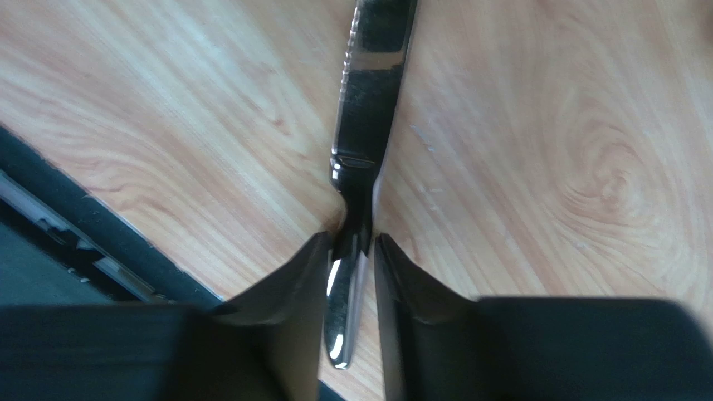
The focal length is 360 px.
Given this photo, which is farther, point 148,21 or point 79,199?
point 79,199

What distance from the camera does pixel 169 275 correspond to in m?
0.173

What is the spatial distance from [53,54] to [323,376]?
0.184m

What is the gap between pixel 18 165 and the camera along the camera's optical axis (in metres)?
0.141

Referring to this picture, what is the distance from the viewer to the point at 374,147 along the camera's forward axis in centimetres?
13.0

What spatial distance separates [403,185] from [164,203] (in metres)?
0.097

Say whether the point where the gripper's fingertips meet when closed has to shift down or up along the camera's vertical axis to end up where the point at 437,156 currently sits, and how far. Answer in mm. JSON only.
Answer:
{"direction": "up", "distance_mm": 33}

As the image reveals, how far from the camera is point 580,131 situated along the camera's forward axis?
12.9cm

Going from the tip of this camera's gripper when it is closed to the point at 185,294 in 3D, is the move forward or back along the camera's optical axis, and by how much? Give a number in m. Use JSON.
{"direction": "forward", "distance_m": 0.030}

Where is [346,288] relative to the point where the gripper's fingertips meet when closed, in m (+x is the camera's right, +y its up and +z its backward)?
(-0.002, -0.022, -0.007)

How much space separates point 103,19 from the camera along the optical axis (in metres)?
0.114

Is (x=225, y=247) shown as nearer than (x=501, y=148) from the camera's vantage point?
No

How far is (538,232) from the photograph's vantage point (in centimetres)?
14.9

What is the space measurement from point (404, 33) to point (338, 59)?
0.022 meters

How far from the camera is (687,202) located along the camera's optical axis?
0.464 ft

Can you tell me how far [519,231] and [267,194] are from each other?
0.344 feet

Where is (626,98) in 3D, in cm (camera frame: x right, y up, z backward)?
(9.5, 3.5, -12.3)

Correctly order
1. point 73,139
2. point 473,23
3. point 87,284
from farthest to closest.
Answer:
point 87,284, point 73,139, point 473,23

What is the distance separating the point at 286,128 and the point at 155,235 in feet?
0.251

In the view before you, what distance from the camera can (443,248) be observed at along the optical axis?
0.503 ft

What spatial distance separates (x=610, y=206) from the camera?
0.468ft

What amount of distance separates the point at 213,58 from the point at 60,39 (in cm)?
5.0

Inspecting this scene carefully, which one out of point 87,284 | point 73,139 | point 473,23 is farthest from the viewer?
point 87,284

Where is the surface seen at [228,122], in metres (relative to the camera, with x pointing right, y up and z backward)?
(-0.045, 0.028, -0.129)

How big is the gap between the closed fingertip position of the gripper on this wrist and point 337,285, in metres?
0.022

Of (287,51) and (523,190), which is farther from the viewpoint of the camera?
(523,190)

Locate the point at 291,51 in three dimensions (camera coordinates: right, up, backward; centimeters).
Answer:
(-2.0, 4.9, -11.8)
